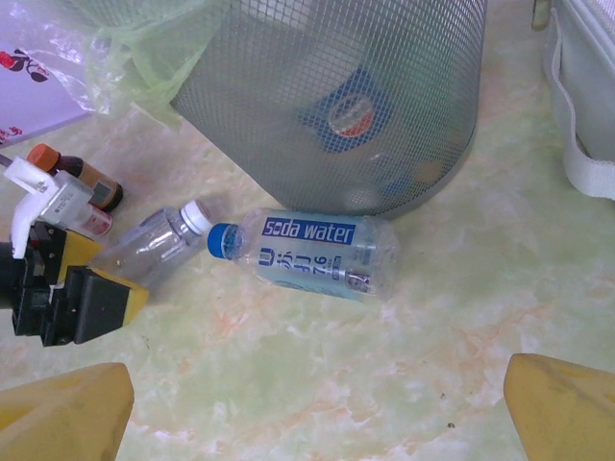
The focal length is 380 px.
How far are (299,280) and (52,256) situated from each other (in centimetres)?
24.1

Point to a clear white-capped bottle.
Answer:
(159,244)

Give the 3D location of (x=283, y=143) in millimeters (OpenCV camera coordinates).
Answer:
(-16, -52, 222)

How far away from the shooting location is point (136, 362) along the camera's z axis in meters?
0.355

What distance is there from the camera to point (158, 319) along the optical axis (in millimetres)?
367

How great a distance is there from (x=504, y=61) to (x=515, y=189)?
0.137m

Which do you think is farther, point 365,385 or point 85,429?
point 365,385

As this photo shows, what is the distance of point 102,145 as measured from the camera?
547 mm

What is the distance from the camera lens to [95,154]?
54.3cm

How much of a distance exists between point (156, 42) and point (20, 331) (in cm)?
26.1

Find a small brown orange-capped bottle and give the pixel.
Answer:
[73,170]

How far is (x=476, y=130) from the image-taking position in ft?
1.063

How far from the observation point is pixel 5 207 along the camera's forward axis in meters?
0.574

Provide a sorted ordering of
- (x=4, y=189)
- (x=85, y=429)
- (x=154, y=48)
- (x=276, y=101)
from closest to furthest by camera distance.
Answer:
(x=85, y=429)
(x=154, y=48)
(x=276, y=101)
(x=4, y=189)

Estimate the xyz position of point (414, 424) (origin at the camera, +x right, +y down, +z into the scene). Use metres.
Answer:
(0.070, 0.129, 0.247)

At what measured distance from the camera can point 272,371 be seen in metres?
0.301

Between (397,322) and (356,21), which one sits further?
(397,322)

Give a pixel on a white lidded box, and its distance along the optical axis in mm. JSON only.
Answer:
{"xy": [586, 96], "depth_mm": 243}

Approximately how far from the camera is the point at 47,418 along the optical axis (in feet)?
0.219

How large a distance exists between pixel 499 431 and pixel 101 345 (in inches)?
14.37
